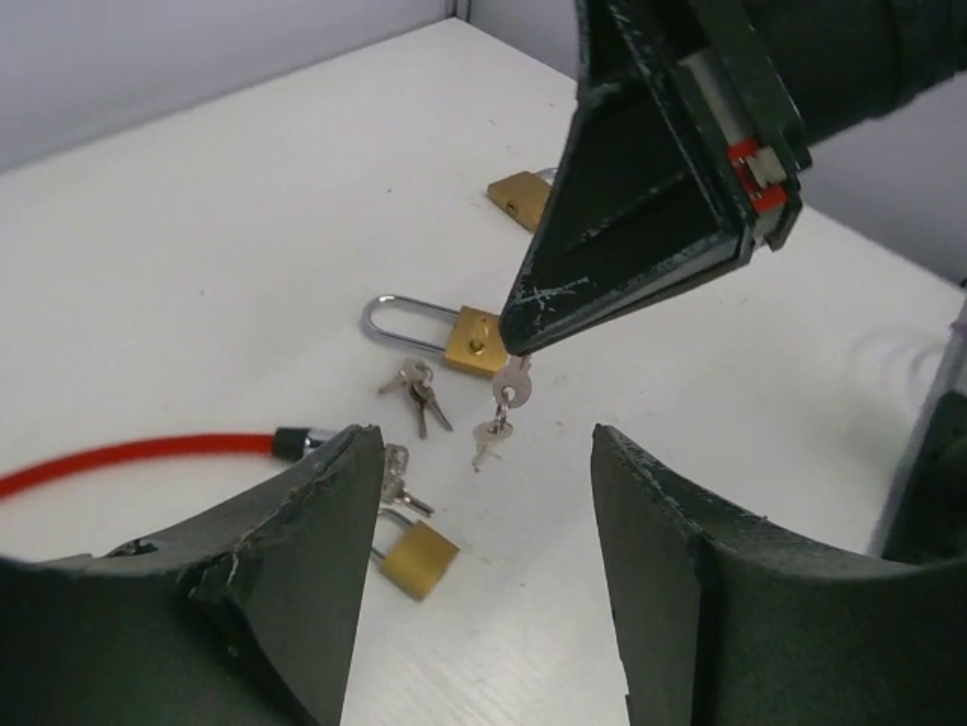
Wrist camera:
1. With one ping from a sonar on the camera, would it pick up the echo off the brass padlock @ (417, 560) after the one off the small padlock @ (522, 195)?
no
2. Counting pixel rows from the top of the image, which of the small padlock @ (522, 195) or the brass padlock @ (417, 560) has the higher row index?
the brass padlock
